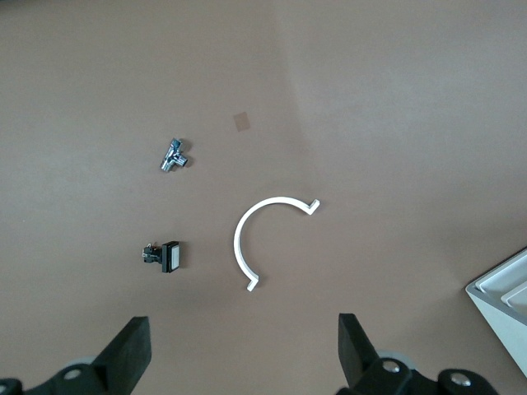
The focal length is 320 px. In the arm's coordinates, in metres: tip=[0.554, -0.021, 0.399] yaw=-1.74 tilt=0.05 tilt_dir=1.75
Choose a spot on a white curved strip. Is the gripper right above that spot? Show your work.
White curved strip: at (310, 209)
Where the gripper would land: (270, 212)
Offset right in the image ≈ 0.068 m
Offset up in the image ≈ 0.007 m
Image right, in the arm's axes = (cos(yaw), sin(yaw)) = (cos(-1.74), sin(-1.74)) = (-0.168, -0.986)
Image up, in the arm's axes = (-sin(yaw), cos(yaw)) = (0.986, -0.168)
Move = offset right × image right + offset up × image up = 0.068 × (-0.168, -0.986) + 0.007 × (0.986, -0.168) = (-0.005, -0.068) m
Target = tip + move = (0.554, -0.021) + (-0.005, -0.068) = (0.549, -0.089) m
Length of the move = √((-0.005)² + (-0.068)²) = 0.068 m
Lined up (within 0.02 m)? 0.068 ≥ 0.02, so no
